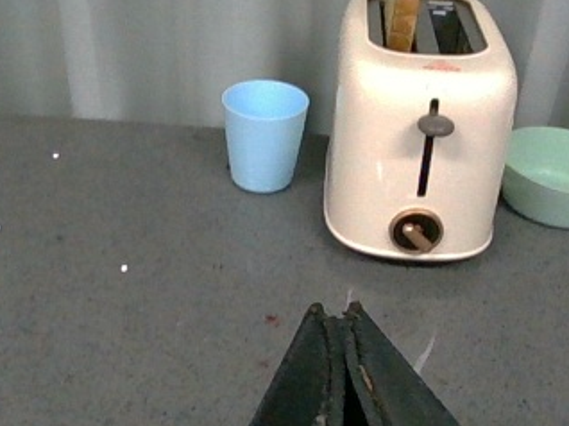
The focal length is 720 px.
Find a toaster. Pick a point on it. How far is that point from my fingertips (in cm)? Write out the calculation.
Where the fingertips would meet: at (323, 329), depth ≈ 10.2 cm
Toaster: at (423, 115), depth ≈ 49.0 cm
Forward = object depth − fingertip depth = 49.0 − 10.2 = 38.8 cm
Right of the fingertips ≈ 10.3 cm
Down from the fingertips ≈ -6.5 cm
Total distance = √(forward² + right² + down²) = √(38.8² + 10.3² + (-6.5)²) = 40.7 cm
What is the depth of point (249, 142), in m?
0.626
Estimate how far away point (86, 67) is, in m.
0.731
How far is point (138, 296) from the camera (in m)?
0.529
